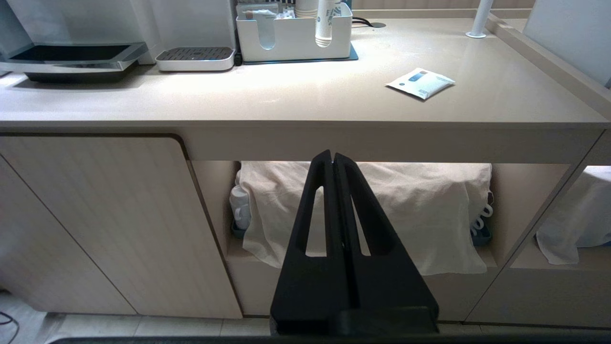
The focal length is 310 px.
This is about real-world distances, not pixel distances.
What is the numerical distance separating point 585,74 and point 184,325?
1.459m

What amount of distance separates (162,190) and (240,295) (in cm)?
54.5

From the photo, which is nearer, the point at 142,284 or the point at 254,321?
the point at 142,284

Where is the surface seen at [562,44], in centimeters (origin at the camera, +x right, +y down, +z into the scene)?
(62.1, -31.5, 74.3)

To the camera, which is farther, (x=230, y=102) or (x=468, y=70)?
(x=468, y=70)

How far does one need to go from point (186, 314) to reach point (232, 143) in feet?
2.870

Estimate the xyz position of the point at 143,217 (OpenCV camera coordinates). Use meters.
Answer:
(-0.422, 0.111, 0.816)

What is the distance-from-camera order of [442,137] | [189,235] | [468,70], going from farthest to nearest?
[189,235] > [468,70] > [442,137]

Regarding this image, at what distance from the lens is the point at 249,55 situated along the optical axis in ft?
2.649

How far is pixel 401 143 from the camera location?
0.620 metres

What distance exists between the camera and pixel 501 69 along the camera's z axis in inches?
30.01

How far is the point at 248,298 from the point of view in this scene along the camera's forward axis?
3.683 ft

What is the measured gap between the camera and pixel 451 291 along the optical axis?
102.6 cm

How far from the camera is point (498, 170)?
917mm

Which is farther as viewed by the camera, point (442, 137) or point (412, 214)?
point (412, 214)

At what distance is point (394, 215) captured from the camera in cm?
90.5

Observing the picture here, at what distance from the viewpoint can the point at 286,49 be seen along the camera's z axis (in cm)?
80.3

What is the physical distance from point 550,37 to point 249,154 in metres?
0.809

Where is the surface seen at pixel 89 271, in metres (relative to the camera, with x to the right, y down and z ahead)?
(-0.710, 0.316, 1.021)

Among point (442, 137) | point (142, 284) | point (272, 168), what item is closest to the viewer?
point (442, 137)

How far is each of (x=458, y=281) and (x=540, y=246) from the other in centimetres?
27.8

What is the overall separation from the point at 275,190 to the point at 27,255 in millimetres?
808

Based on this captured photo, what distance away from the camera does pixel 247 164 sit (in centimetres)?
99.7
